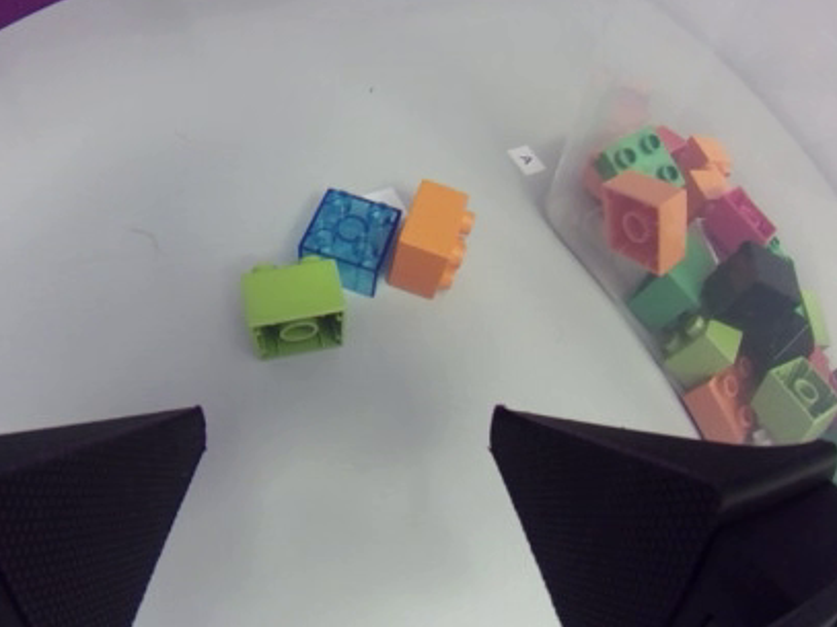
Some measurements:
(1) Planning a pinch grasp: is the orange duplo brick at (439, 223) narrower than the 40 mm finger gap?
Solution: Yes
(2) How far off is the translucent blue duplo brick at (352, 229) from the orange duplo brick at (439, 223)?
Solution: 33 mm
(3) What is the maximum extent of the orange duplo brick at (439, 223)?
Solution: 42 mm
